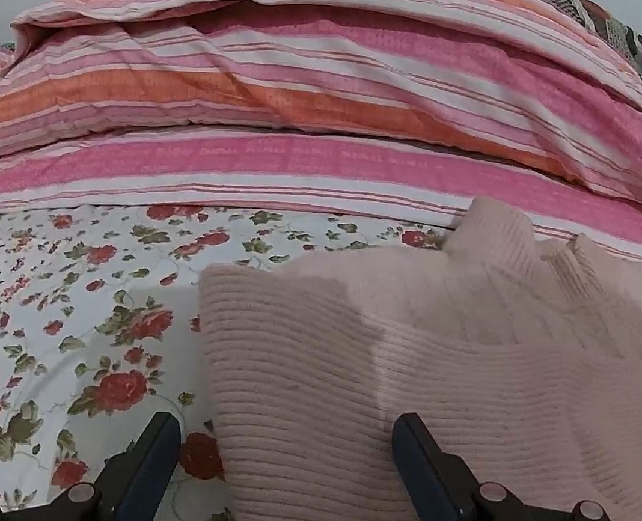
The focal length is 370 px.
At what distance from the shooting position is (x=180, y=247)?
0.206m

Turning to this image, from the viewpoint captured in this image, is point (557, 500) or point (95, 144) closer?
point (557, 500)

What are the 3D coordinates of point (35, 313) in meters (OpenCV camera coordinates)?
(-0.151, 0.022, 0.152)

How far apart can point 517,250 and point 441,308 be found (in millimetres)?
71

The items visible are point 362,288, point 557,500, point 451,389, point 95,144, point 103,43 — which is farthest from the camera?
point 95,144

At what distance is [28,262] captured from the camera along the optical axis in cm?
18.8

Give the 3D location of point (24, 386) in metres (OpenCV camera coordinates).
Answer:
(-0.129, 0.049, 0.116)

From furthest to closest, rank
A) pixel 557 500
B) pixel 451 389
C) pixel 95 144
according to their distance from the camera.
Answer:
pixel 95 144 → pixel 451 389 → pixel 557 500

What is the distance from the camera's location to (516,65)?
253 millimetres

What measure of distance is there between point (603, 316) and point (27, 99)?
0.532 meters

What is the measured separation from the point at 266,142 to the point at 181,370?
0.227 m

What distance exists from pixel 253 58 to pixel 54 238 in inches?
8.16

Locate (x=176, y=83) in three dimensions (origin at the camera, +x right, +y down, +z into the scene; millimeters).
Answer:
(-120, -161, 281)

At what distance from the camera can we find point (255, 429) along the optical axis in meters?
0.100

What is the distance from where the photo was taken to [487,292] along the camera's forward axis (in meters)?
0.175

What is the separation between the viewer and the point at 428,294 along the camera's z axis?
17.4 cm

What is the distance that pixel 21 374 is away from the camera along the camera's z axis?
0.120 m

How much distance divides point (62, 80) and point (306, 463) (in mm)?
398

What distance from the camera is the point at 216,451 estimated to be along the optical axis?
0.352 ft

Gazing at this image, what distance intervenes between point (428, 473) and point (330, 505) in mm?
31

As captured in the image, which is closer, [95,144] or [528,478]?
[528,478]

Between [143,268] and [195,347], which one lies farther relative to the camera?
[143,268]

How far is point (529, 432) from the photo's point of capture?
0.114m
